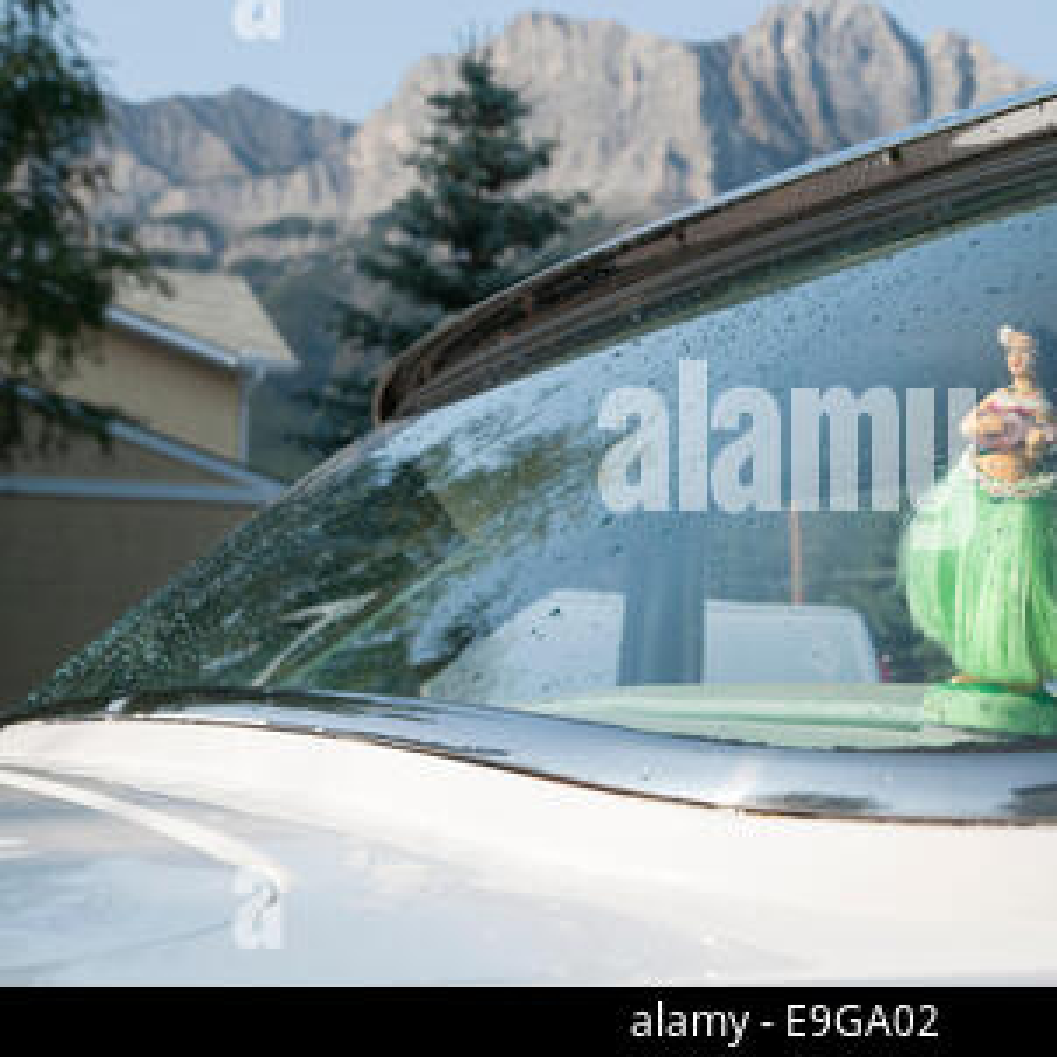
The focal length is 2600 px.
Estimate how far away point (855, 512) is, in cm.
106.0
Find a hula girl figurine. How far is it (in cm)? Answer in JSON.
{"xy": [1002, 565], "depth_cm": 105.9}
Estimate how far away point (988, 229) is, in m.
1.064
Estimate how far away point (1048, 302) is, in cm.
105.8
